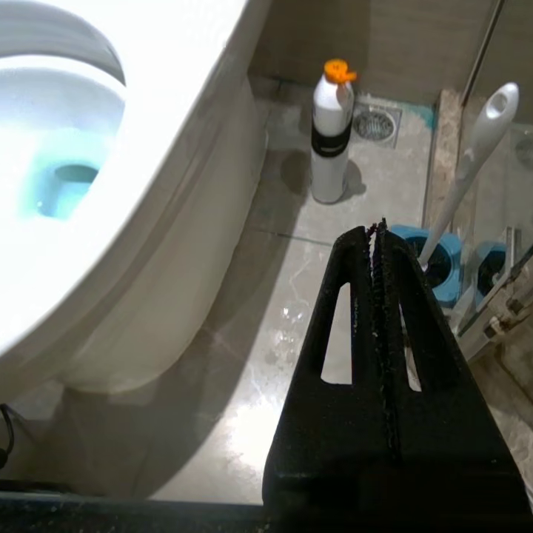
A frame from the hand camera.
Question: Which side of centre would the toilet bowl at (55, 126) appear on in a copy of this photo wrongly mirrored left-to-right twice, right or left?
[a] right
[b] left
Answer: [b]

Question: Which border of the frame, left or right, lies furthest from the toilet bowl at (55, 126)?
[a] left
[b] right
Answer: [b]

